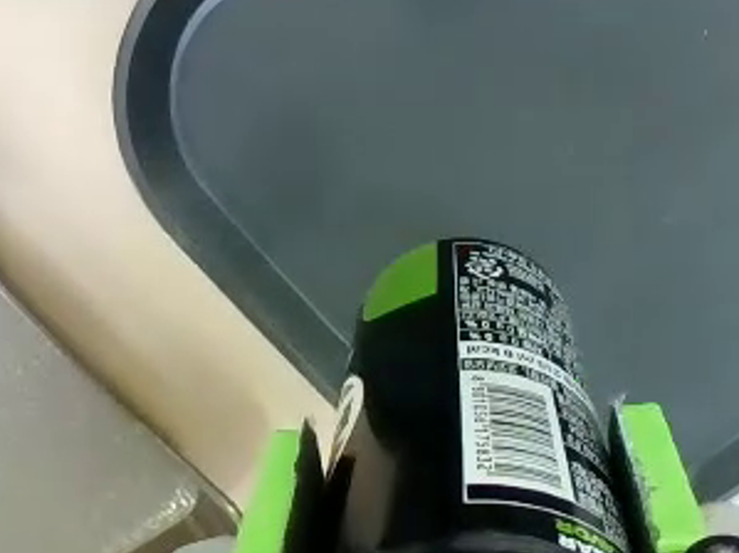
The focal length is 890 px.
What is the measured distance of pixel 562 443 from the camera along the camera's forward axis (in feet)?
0.412

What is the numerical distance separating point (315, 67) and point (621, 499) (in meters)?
0.168

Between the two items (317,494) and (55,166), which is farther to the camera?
(55,166)

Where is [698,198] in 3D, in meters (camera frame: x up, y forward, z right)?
(0.025, 0.273, 0.106)

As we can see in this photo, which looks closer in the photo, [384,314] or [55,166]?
[384,314]

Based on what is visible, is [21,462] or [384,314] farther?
[21,462]

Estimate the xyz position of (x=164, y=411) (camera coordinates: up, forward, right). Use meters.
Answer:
(-0.048, 0.312, -0.073)

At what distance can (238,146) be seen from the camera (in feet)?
0.874

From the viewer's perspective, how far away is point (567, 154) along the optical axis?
10.50 inches

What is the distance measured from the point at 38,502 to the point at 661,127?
26.8 centimetres

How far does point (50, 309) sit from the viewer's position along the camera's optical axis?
0.294 meters

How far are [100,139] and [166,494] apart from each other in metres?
0.138

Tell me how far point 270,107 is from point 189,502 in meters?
0.156

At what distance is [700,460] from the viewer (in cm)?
32.0

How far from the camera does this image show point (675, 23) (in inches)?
9.75

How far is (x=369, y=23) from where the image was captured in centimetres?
25.0

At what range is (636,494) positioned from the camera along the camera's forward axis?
12.2 centimetres
